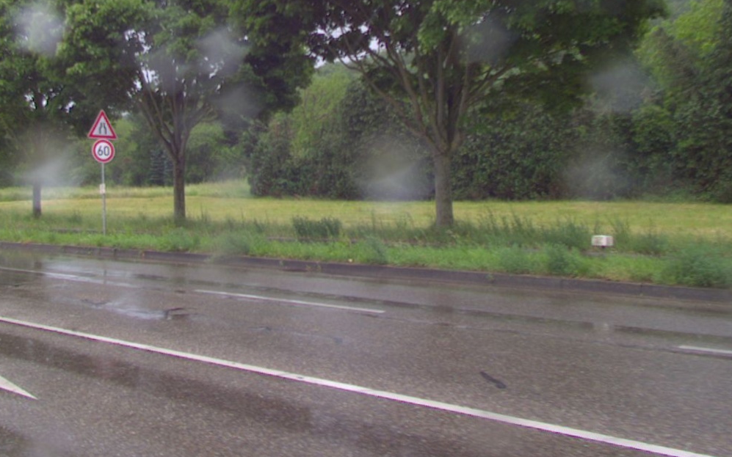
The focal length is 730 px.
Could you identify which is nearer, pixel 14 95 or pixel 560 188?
pixel 14 95

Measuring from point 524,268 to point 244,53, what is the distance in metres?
12.2

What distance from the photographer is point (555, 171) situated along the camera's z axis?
46976 millimetres

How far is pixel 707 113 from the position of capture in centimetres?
4367

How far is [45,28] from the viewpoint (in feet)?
67.9

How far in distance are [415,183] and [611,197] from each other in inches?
484

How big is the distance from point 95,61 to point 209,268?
9.00 meters

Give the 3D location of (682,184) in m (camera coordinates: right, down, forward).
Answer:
(16.65, -2.42, 43.34)

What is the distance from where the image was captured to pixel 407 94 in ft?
67.9

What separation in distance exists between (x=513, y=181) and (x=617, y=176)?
19.3 ft

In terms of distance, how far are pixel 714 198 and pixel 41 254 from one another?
35.4 m

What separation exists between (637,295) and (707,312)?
79cm

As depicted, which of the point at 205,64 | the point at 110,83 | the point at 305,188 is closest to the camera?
the point at 205,64

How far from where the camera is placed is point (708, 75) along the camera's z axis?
151ft

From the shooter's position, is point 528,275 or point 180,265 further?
point 180,265

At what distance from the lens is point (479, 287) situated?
11.8m

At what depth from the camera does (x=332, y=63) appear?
18.5 meters

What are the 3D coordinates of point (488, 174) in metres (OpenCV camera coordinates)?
(7.57, -3.42, 48.92)

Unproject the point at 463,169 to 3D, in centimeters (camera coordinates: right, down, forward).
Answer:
(629, -388, 5088)

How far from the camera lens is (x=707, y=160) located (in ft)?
140

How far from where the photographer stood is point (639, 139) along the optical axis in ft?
150

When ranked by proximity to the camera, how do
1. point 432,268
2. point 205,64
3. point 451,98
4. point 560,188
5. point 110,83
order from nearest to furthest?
point 432,268 < point 451,98 < point 205,64 < point 110,83 < point 560,188
